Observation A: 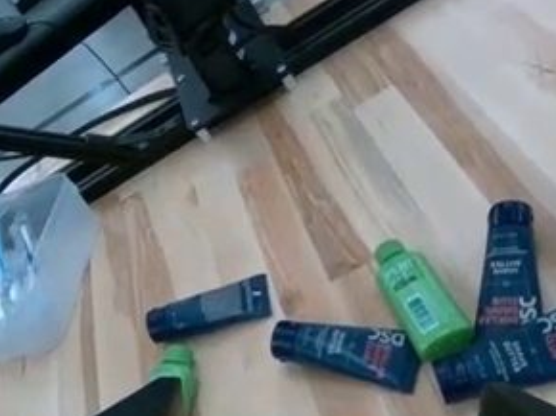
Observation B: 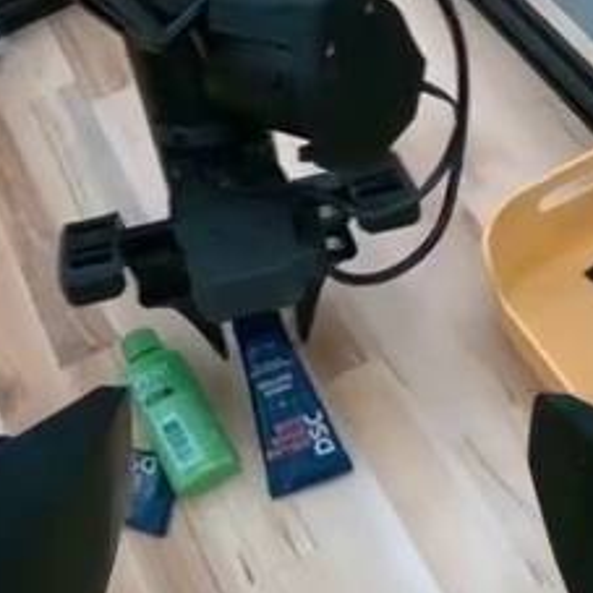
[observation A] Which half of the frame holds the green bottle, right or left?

right

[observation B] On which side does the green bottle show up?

left

